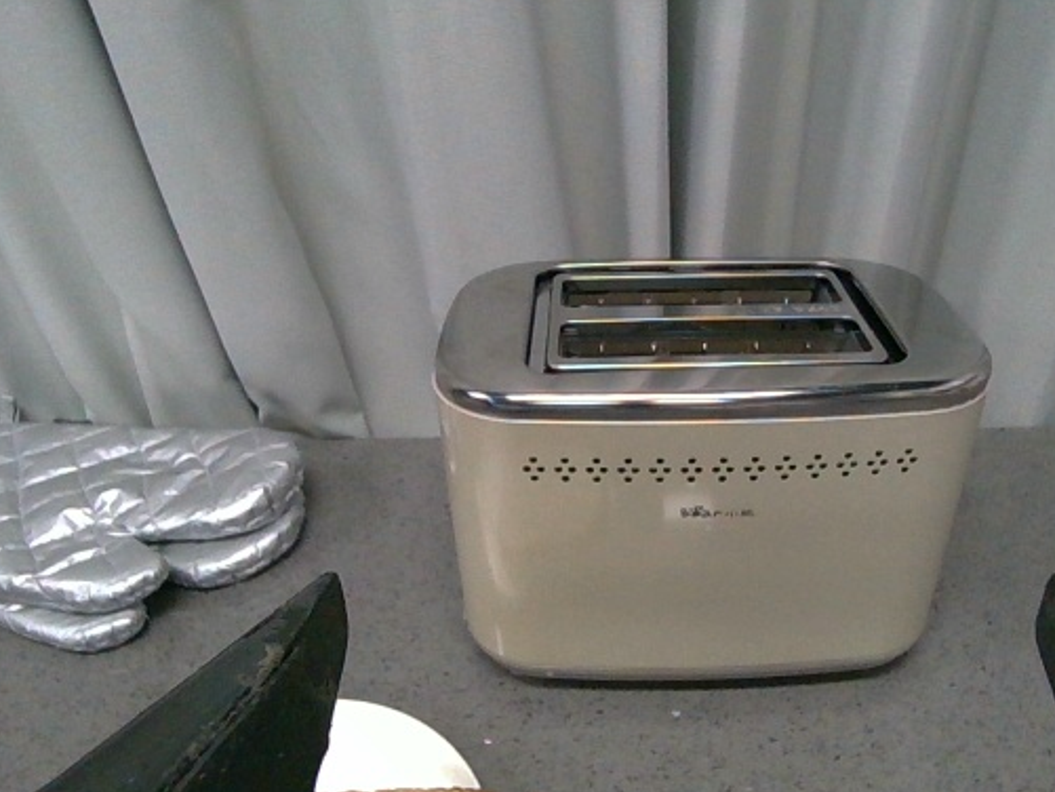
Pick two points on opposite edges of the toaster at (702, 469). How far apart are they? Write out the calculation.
Actual size ≈ 23.2 cm
Edges: (448, 472), (966, 467)
Size in pixels = sqrt((966 - 448)^2 + (472 - 467)^2) = 518 px
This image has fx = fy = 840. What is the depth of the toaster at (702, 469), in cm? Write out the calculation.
Depth = focal length * actual size / size in pixels = 840 * 23.2 / 518 = 37.6 cm
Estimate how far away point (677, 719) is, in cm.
42.1
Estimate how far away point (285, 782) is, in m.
0.084
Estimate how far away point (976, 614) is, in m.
0.481
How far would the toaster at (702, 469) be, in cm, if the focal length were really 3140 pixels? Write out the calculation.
Depth = focal length * actual size / size in pixels = 3140 * 23.2 / 518 = 140.6 cm
